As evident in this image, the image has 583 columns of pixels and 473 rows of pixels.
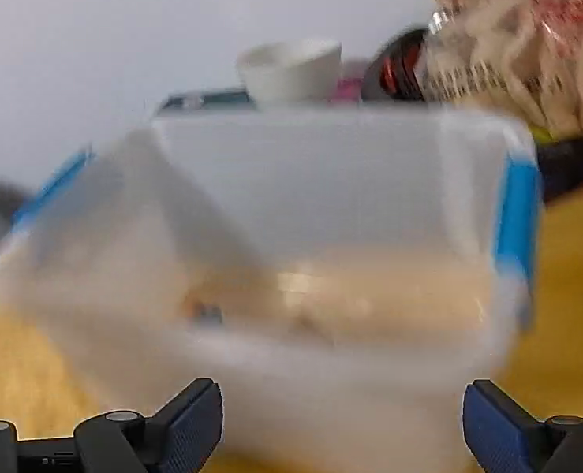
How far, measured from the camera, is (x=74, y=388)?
0.392 metres

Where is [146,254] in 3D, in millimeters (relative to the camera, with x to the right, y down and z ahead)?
(-106, 12, 419)

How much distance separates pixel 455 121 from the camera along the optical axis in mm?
315

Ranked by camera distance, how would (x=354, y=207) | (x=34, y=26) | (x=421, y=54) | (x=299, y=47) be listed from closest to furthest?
(x=354, y=207), (x=421, y=54), (x=299, y=47), (x=34, y=26)

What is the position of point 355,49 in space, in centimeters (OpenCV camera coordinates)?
(6.8, -20.7, 62.4)

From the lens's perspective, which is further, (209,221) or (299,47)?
(299,47)

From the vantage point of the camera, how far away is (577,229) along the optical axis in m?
0.338

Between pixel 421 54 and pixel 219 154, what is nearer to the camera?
pixel 219 154

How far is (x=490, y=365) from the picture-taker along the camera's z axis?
18.9 centimetres

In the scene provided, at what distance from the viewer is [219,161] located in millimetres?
400

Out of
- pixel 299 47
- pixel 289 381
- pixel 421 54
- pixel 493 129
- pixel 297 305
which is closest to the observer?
pixel 289 381

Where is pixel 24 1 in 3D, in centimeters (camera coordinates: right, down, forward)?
(-38.0, -32.8, 71.8)

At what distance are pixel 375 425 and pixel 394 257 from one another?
0.534 feet

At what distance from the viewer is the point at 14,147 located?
87.8 centimetres

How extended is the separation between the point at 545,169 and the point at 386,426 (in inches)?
10.56

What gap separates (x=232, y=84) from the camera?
0.697 metres

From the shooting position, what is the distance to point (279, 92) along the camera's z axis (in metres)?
0.524

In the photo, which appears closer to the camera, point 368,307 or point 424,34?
point 368,307

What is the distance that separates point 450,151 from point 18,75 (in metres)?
0.713

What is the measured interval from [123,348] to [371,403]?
0.124 meters

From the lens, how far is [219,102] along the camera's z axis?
66.3cm

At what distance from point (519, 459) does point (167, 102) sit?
689 millimetres

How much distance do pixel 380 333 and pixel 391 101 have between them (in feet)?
0.658
